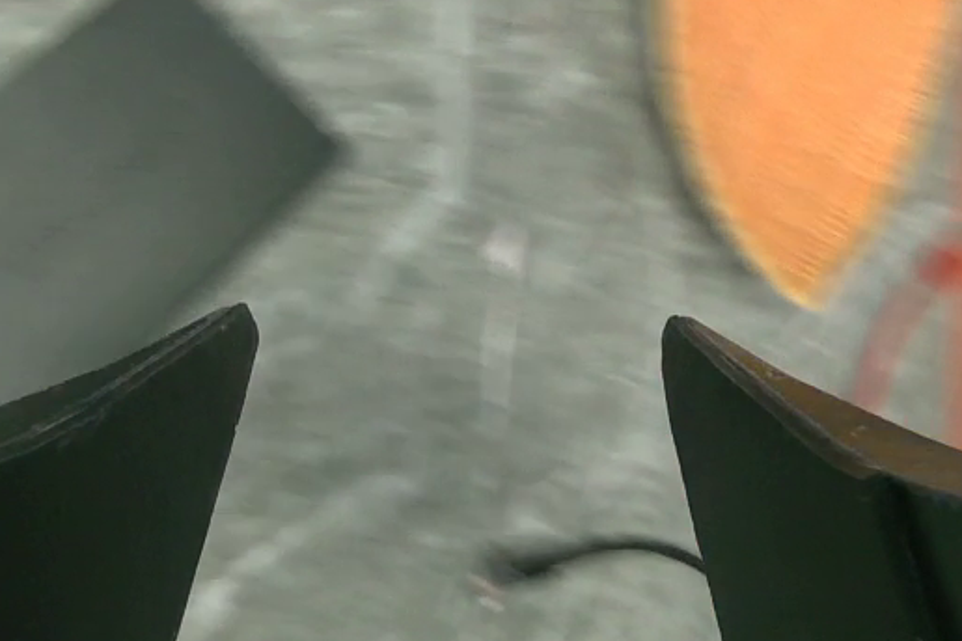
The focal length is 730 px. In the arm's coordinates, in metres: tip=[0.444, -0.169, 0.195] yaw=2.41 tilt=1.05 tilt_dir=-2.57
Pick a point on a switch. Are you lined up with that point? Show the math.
Switch: at (79, 209)
Spot straight below the gripper: (298, 324)
Offset right in the image ≈ -0.082 m
Offset up in the image ≈ 0.039 m
Image right, in the arm's axes = (cos(yaw), sin(yaw)) = (cos(2.41), sin(2.41)) = (-0.744, 0.668)
Image up, in the arm's axes = (-sin(yaw), cos(yaw)) = (-0.668, -0.744)
Move = offset right × image right + offset up × image up = -0.082 × (-0.744, 0.668) + 0.039 × (-0.668, -0.744) = (0.035, -0.084) m
New position = tip + move = (0.444, -0.169) + (0.035, -0.084) = (0.479, -0.253) m
Distance to move = √(0.035² + (-0.084)²) = 0.091 m
Lined up (within 0.02 m)? 0.091 ≥ 0.02, so no
